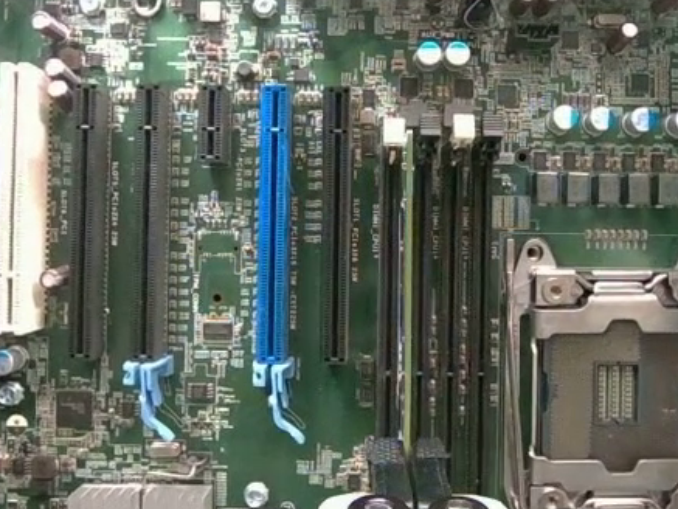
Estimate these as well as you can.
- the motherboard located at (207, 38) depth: 21.0 centimetres
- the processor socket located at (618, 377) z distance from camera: 20.5 centimetres
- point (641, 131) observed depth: 19.8 centimetres
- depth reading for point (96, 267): 20.6 centimetres
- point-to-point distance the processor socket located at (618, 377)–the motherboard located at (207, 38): 18.3 centimetres
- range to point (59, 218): 21.3 centimetres
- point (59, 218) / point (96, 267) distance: 2.4 centimetres
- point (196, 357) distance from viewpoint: 21.2 centimetres
